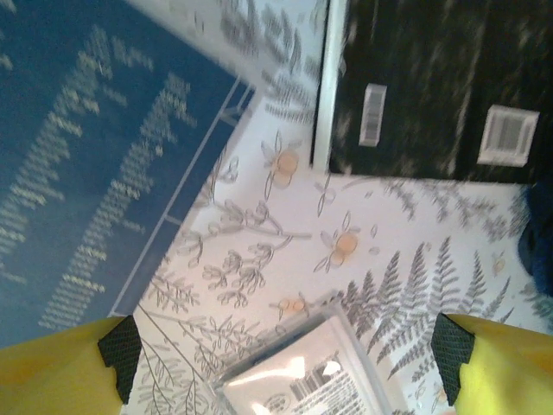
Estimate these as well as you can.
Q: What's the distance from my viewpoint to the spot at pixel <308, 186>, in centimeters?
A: around 17.1 cm
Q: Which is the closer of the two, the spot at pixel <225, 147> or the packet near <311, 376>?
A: the spot at pixel <225, 147>
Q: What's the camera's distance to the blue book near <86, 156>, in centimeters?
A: around 12.7 cm
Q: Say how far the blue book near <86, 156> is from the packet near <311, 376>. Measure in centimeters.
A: around 16.8 cm
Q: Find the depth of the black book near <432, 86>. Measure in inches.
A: around 6.3 in
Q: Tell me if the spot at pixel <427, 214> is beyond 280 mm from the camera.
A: no
